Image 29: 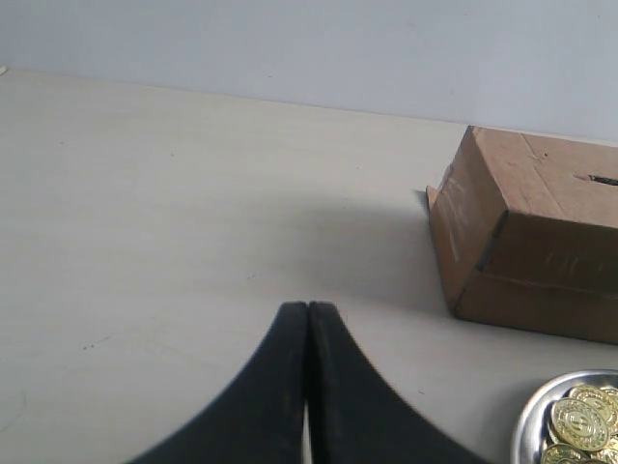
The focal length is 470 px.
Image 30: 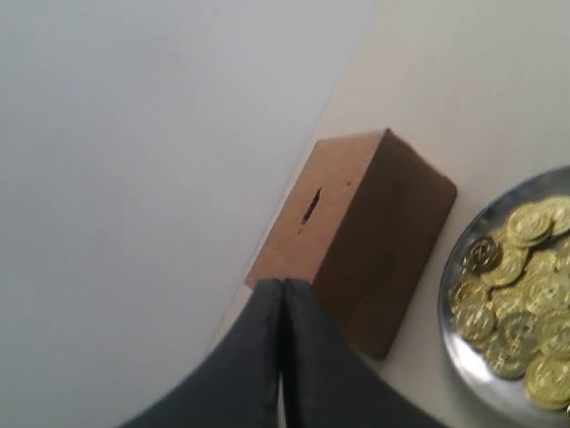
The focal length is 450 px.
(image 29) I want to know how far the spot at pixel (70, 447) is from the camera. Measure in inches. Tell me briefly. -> 10.2 in.
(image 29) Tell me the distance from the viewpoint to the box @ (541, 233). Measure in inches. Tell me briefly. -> It's roughly 12.4 in from the lens.
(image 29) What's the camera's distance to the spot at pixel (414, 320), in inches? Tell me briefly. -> Close to 14.3 in.
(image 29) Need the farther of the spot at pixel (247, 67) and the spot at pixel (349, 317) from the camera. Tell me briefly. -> The more distant is the spot at pixel (247, 67).
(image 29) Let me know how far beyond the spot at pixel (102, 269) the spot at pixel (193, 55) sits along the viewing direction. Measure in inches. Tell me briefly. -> It's 10.4 in farther away.
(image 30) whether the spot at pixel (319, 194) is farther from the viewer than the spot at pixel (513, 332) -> yes
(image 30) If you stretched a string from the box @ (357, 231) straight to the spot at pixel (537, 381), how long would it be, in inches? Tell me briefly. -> It's about 6.7 in.
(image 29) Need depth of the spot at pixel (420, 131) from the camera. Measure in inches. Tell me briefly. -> 25.4 in, roughly.
